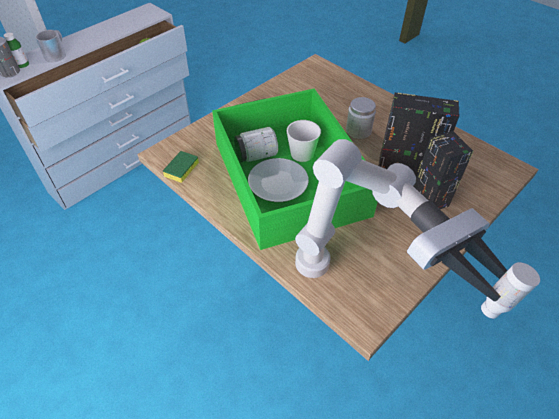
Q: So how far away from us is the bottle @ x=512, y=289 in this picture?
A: Approximately 70.4 centimeters.
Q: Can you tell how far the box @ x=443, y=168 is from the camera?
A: Approximately 104.0 centimeters.
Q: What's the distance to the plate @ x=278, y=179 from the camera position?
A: Approximately 121.8 centimeters.
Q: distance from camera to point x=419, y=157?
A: Approximately 117.4 centimeters.
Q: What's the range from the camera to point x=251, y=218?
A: Approximately 107.6 centimeters.
